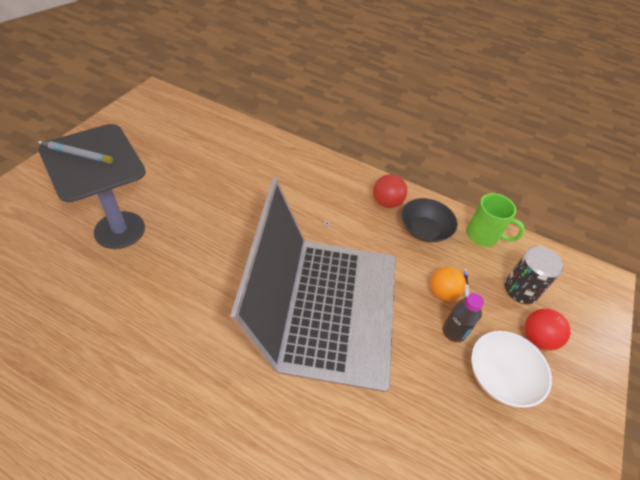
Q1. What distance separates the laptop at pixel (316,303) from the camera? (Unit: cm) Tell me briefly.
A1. 87.9 centimetres, roughly.

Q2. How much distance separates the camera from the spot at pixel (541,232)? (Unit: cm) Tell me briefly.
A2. The camera is 200.3 centimetres from the spot at pixel (541,232).

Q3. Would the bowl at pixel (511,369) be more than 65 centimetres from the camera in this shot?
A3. Yes

